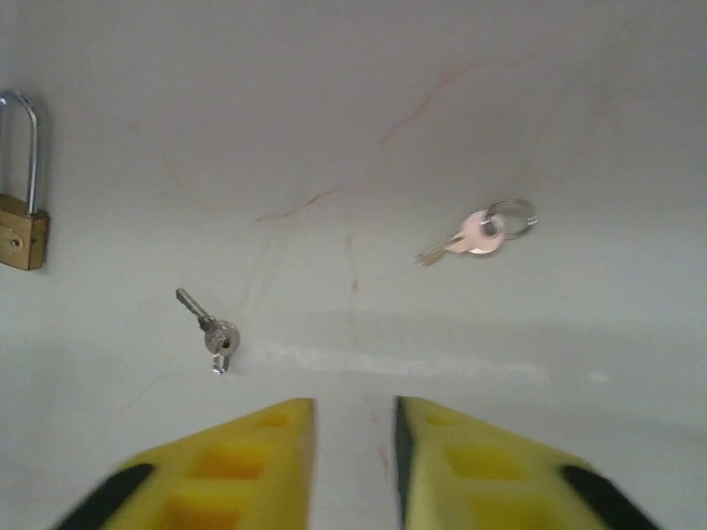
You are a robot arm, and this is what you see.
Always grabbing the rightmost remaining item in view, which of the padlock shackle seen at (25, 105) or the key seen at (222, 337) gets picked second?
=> the padlock shackle
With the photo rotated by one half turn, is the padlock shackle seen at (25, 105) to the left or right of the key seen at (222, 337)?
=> right
